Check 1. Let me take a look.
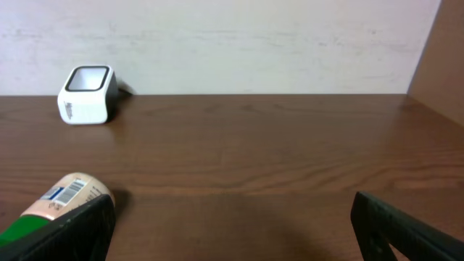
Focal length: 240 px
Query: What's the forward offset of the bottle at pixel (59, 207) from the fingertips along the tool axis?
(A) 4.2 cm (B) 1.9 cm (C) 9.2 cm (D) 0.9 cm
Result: C
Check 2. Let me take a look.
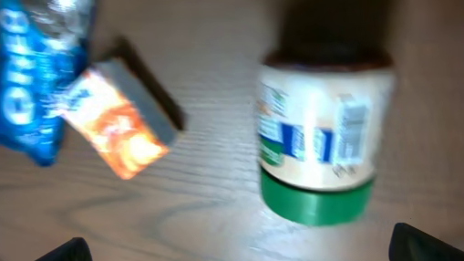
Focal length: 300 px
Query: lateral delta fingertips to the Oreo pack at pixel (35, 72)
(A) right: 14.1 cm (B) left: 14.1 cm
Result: B
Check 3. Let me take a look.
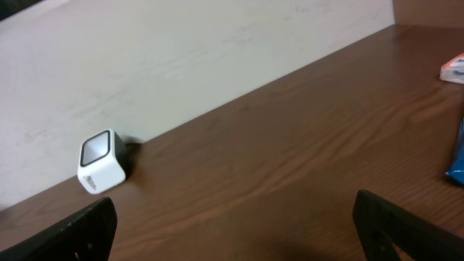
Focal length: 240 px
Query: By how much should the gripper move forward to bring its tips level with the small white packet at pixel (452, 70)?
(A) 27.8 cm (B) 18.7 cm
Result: A
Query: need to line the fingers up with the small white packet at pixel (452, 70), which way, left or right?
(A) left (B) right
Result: B
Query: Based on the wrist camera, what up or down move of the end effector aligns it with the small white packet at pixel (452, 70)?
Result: up: 0.8 cm
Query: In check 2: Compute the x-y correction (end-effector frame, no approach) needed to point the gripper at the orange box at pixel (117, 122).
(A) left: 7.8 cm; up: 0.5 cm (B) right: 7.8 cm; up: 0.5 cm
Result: A
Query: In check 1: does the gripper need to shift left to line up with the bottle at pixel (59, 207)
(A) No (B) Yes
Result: B
